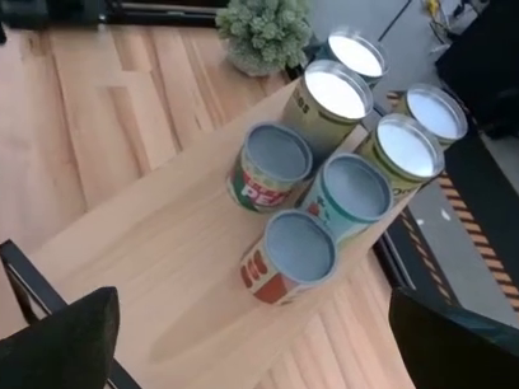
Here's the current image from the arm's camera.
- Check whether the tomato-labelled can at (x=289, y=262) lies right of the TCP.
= Yes
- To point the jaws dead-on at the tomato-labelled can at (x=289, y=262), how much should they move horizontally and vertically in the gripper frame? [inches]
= right by 1.6, down by 3.1
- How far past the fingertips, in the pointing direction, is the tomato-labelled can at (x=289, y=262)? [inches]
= 7.7
